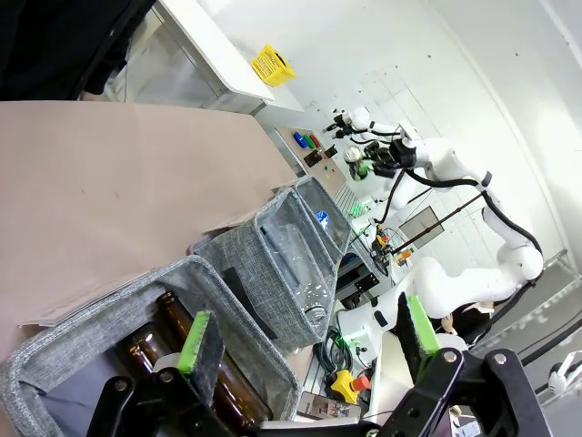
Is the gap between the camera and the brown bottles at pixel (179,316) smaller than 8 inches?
Nope.

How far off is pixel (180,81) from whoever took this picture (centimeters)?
198.2 centimeters.

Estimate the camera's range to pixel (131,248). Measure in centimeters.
39.3 centimeters.

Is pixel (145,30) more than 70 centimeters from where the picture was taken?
Yep.

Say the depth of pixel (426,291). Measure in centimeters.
90.8 centimeters.

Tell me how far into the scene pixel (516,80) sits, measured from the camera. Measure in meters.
2.408 meters.

